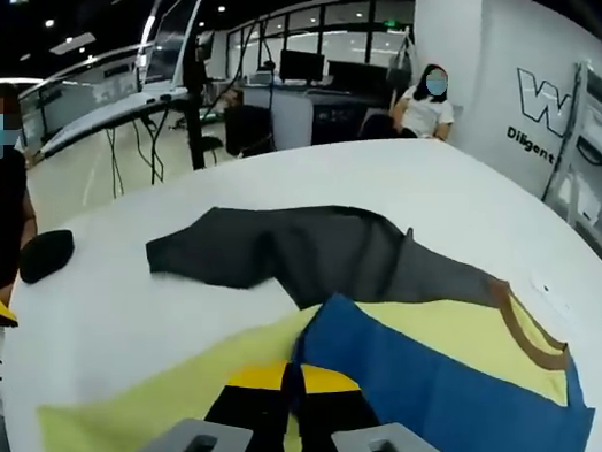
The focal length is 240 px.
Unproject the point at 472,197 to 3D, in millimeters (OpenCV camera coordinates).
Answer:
(329, -65, 381)

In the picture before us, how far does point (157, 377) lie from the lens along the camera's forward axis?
0.360 feet

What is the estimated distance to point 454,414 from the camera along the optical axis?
0.10m

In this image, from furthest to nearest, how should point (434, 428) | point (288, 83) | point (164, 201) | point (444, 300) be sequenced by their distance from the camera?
point (288, 83)
point (164, 201)
point (444, 300)
point (434, 428)

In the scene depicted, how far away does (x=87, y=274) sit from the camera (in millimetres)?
168

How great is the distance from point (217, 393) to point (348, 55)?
401.6 centimetres

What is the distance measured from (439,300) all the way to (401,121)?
74.09 inches

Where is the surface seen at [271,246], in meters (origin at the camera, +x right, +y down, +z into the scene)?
(-0.024, 0.017, 0.196)

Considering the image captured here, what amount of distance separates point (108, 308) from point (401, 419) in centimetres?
22.7

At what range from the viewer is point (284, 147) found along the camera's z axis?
2.13m

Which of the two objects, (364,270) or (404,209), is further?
(404,209)

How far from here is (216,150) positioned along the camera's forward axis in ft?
8.54

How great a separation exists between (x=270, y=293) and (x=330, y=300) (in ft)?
0.15

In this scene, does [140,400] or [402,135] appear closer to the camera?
[140,400]

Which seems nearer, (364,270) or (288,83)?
(364,270)

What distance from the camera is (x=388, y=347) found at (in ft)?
0.46

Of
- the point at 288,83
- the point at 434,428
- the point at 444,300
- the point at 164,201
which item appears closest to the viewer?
the point at 434,428

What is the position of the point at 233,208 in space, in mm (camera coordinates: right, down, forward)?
(-76, -20, 269)

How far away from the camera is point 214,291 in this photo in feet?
0.57

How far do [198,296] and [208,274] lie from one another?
0.071 feet

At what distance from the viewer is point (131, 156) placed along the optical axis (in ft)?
8.52

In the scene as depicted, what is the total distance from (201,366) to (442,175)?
1.710ft

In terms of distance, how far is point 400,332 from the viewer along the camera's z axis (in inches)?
5.91
